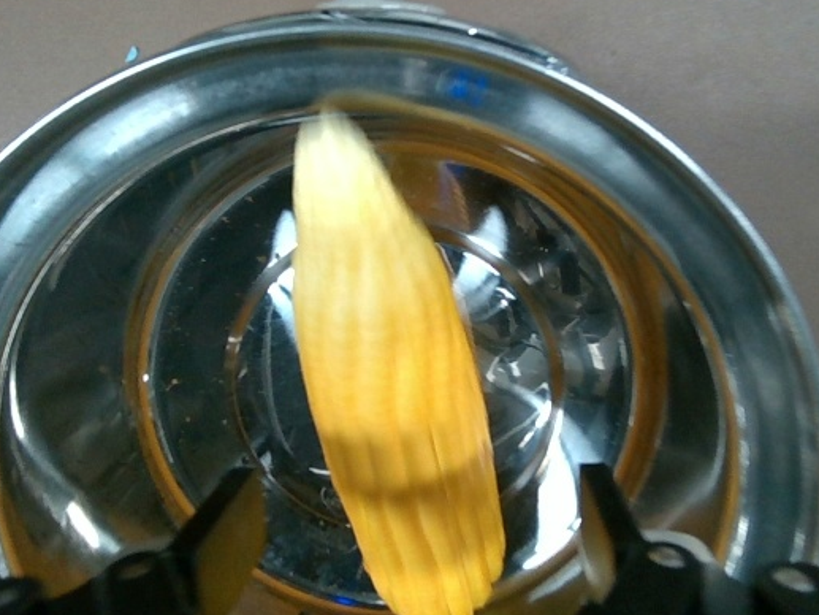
Right now, the corn is 39 mm from the gripper tips.
